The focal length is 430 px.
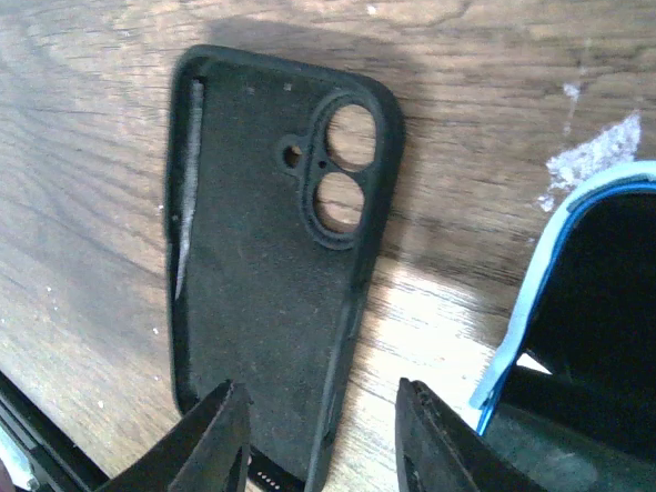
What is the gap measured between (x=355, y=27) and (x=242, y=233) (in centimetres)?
7.1

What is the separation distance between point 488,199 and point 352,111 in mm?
41

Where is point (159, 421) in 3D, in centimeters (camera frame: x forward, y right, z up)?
(22.4, -8.9, -9.3)

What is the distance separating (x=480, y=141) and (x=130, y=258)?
162 millimetres

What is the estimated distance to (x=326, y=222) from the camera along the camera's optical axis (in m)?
0.126

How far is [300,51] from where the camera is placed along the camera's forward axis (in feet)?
0.379

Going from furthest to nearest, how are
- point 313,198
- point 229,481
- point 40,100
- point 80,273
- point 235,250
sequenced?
point 80,273
point 40,100
point 235,250
point 313,198
point 229,481

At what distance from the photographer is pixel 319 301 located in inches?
5.13

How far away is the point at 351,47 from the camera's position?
0.350ft

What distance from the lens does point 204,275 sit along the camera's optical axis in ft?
0.523

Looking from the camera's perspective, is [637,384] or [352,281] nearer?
[637,384]

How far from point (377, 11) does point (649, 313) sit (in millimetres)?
84

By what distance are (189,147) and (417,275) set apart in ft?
0.285

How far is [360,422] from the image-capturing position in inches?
5.50

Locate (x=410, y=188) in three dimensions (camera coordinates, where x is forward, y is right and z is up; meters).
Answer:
(0.108, 0.020, 0.014)

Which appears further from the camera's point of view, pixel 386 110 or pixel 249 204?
pixel 249 204

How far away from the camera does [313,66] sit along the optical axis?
0.107m

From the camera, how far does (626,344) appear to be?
0.266ft

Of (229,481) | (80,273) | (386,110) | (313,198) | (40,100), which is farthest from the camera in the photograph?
(80,273)

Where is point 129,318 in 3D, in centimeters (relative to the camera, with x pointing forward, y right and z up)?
(21.2, -9.9, -3.6)

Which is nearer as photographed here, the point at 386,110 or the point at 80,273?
the point at 386,110

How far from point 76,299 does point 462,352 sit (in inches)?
8.82

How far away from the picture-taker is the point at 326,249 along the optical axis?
12.4 centimetres
